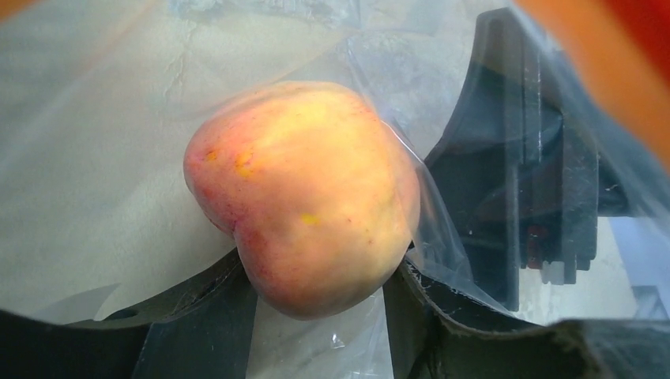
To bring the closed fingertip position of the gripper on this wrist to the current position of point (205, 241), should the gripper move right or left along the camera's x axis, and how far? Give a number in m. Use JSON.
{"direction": "left", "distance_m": 0.054}

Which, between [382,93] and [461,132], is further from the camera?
[382,93]

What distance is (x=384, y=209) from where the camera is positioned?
10.8cm

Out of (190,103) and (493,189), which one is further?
(190,103)

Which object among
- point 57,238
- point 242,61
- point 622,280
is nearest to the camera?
point 57,238

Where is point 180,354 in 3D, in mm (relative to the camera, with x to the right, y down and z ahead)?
(-32, 32, 68)

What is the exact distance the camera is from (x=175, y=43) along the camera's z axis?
0.168 m

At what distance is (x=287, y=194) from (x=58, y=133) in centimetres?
10.5

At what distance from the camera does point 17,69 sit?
129 millimetres

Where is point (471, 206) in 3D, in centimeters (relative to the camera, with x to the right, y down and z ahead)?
(4.7, 0.5, 12.1)

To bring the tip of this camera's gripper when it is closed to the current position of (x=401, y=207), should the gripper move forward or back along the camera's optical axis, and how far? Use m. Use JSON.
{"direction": "back", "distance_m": 0.032}

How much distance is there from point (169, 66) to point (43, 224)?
87 mm

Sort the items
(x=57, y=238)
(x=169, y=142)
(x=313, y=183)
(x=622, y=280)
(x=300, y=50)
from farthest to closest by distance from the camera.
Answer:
(x=622, y=280)
(x=300, y=50)
(x=169, y=142)
(x=57, y=238)
(x=313, y=183)

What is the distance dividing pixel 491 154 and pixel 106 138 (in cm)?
15.1

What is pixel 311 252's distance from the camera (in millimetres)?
96

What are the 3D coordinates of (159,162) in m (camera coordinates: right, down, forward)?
(-0.080, -0.014, 0.150)

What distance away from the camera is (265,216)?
9.6 cm

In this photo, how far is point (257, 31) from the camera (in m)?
0.199

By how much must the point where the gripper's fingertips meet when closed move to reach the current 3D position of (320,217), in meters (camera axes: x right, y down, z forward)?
(0.002, -0.017, -0.051)

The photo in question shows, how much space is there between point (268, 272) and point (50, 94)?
0.118 meters

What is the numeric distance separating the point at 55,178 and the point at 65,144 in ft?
0.047

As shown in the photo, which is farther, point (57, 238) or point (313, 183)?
point (57, 238)

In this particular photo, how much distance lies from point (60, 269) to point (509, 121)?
163 millimetres

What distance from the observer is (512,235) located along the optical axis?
0.380 feet

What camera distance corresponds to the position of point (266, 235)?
96 millimetres

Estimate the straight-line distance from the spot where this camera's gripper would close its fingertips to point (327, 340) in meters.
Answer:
0.060

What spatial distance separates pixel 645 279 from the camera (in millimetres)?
462
